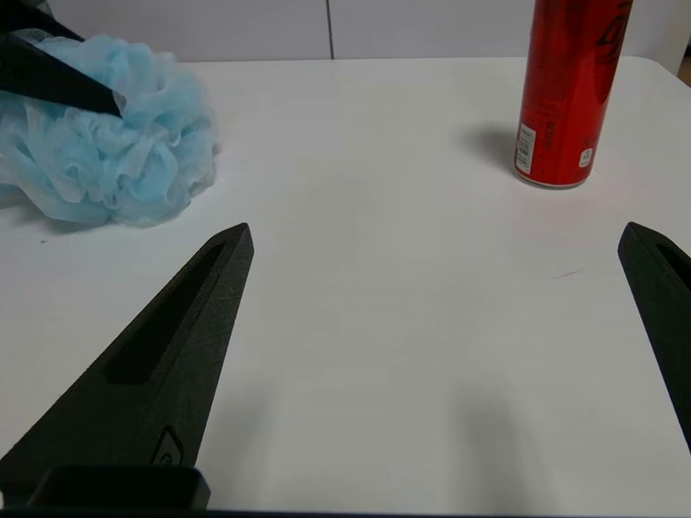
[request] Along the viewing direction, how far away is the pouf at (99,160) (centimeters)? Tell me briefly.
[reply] The pouf at (99,160) is at a depth of 32.7 centimetres.
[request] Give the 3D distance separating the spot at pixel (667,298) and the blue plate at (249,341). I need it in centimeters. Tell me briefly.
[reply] I can't answer that: there isn't a blue plate in the photo.
